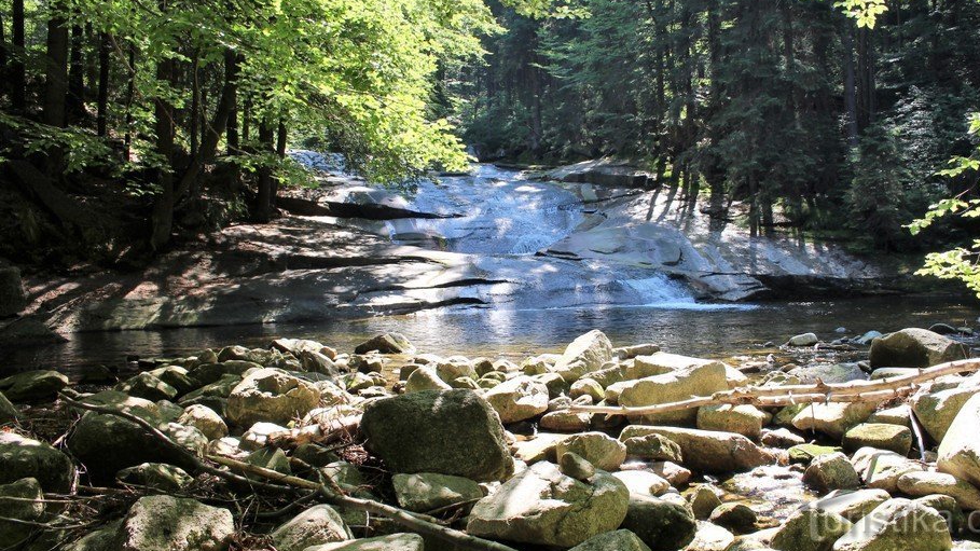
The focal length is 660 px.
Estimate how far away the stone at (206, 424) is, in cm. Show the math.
Endpoints: (184, 408), (227, 435)
Actual size ≈ 33.5 cm
Size in pixels = √((227 − 184)² + (435 − 408)²) = 51 px
Distance from the camera = focal length × actual size / size in pixels = 660 × 33.5 / 51 = 433.5 cm
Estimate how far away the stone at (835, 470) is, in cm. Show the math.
Endpoints: (803, 476), (859, 476)
Actual size ≈ 36.1 cm
Size in pixels = 859 − 803 = 56 px
Distance from the camera = focal length × actual size / size in pixels = 660 × 36.1 / 56 = 425.5 cm
